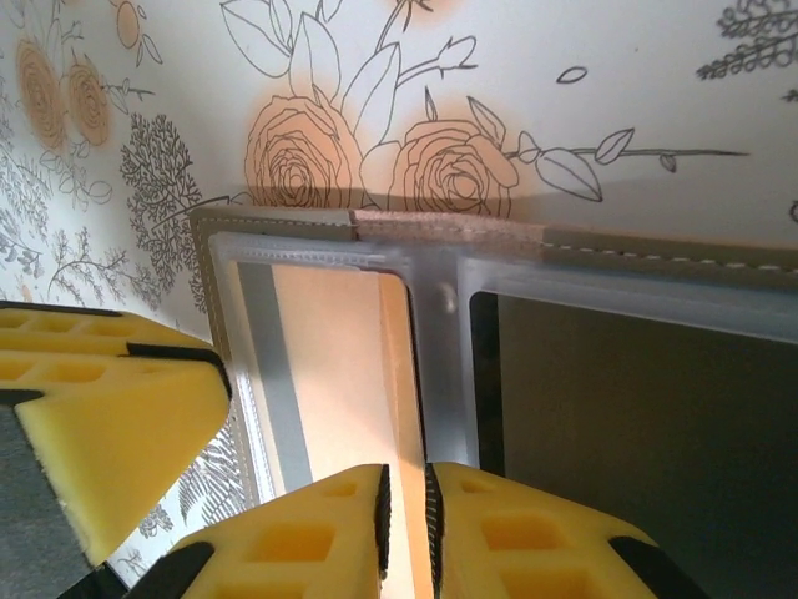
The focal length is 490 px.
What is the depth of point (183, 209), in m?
0.15
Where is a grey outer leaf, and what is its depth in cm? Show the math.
Location: (564, 169)
Opposite edges: (538, 159), (599, 184)
Span in pixels = √((599 − 538)² + (184 − 159)²) = 66 px
Real span ≈ 1.0 cm
Distance = focal length × real span / span in pixels = 490 × 1.0 / 66 = 7.4 cm
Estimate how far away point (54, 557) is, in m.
0.09
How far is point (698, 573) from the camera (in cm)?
6.9
